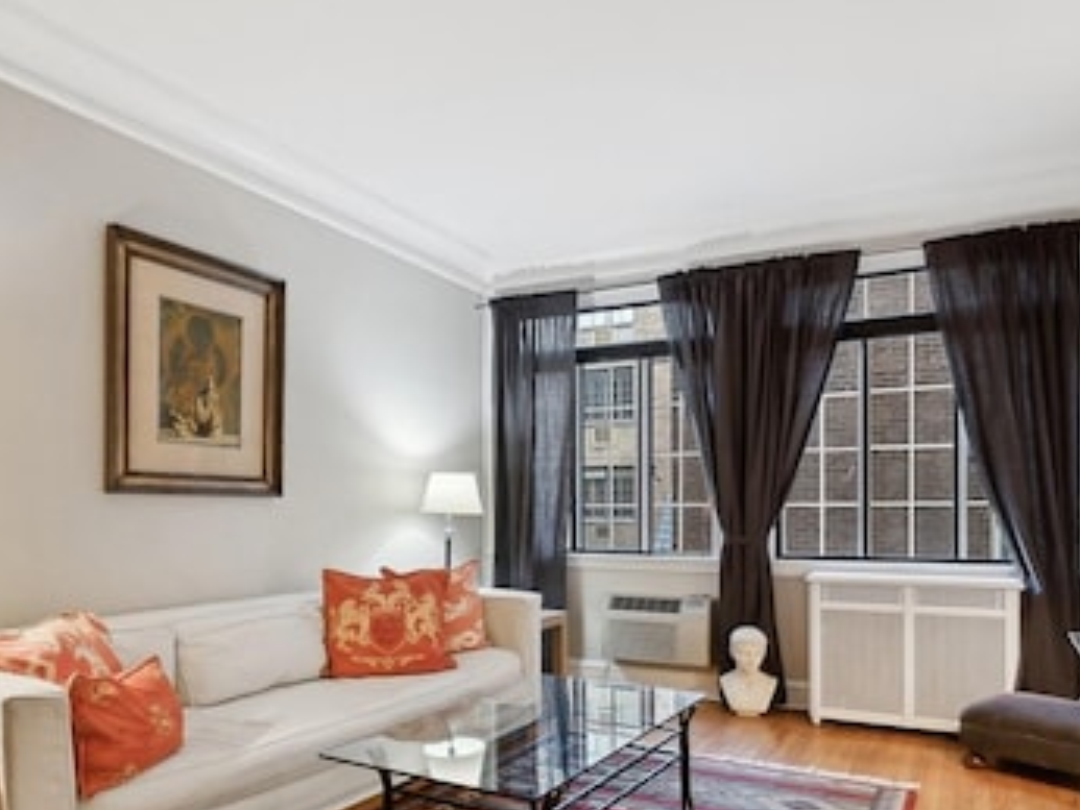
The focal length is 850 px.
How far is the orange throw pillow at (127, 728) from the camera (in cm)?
216.6
